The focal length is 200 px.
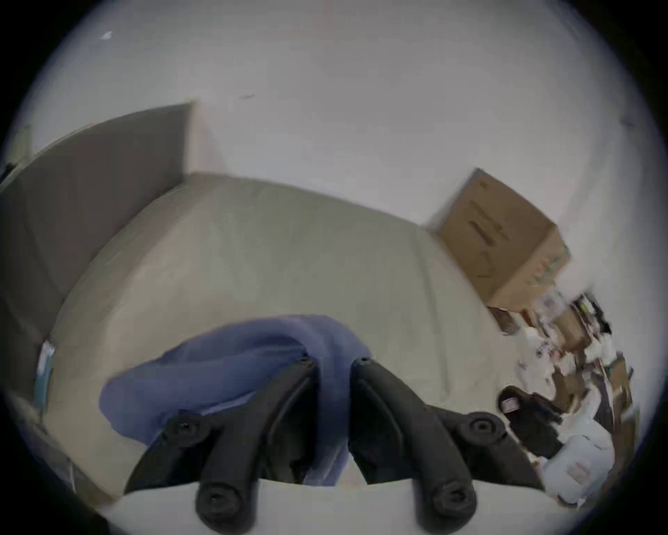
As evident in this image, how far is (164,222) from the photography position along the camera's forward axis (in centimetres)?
48.9

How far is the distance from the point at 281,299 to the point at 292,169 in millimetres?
680

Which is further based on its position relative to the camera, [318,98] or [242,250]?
[318,98]

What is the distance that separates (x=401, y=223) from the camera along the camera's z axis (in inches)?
41.79

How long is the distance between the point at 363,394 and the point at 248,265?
48.6 cm

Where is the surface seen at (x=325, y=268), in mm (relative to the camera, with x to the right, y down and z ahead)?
(-26, 0, 582)

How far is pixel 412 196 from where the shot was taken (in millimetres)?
1008

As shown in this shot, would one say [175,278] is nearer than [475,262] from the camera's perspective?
Yes

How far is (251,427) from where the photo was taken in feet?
0.15

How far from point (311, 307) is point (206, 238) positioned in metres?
0.38

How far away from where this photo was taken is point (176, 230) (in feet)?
1.60

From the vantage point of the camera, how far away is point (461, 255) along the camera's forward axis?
0.90 m

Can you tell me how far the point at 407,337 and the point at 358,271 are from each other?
0.25 m

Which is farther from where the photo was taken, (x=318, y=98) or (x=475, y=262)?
(x=475, y=262)

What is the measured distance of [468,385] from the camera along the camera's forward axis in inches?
16.25

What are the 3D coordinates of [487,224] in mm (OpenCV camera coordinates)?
(747, -214, 759)

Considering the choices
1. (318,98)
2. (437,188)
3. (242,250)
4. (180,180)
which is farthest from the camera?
(437,188)

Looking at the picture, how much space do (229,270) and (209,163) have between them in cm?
69.6

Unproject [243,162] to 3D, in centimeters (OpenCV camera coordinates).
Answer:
(-43.2, -50.5, 79.1)

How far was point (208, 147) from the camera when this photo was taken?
0.70 m

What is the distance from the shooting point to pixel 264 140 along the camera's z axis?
0.74 m

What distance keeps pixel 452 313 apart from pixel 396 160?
29.52 inches

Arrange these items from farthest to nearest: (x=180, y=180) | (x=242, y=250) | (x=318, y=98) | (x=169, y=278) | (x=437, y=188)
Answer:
(x=437, y=188) → (x=180, y=180) → (x=318, y=98) → (x=242, y=250) → (x=169, y=278)
